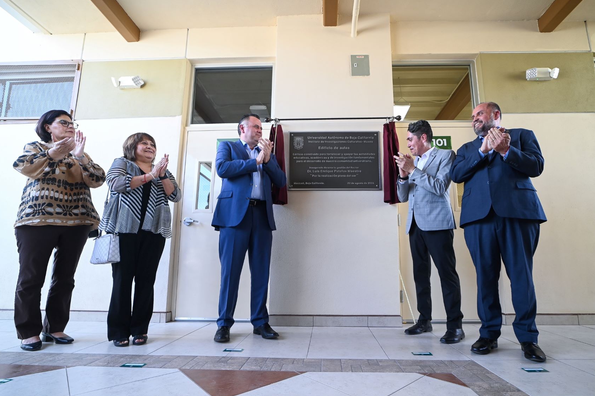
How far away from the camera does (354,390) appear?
128 cm

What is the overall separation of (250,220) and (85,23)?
311 centimetres

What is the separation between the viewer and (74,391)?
130 cm

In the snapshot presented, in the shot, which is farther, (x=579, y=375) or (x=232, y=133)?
(x=232, y=133)

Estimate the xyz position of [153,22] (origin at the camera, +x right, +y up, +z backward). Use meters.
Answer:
(-1.56, 1.91, -3.69)

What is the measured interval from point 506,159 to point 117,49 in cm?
402

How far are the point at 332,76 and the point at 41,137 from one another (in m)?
2.49

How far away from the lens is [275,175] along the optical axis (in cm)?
260

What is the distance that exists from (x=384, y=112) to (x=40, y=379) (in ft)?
10.3

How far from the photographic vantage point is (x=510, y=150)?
1.81 metres

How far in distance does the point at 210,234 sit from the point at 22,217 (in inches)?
59.4

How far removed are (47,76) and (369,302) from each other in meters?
4.24

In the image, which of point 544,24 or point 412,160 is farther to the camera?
point 544,24

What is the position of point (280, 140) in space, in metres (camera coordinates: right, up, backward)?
(-0.15, 0.54, -3.18)

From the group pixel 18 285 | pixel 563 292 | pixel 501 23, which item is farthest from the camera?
pixel 501 23

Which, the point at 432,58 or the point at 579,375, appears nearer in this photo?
the point at 579,375

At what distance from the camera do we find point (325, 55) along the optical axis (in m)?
3.43

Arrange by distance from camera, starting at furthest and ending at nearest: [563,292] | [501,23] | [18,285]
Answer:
[501,23] > [563,292] > [18,285]

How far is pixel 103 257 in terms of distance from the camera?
6.68 ft

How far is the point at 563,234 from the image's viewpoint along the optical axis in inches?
122

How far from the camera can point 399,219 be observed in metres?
3.24

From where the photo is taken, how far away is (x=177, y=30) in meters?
3.79

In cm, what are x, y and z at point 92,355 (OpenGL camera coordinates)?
(-115, -88, -186)
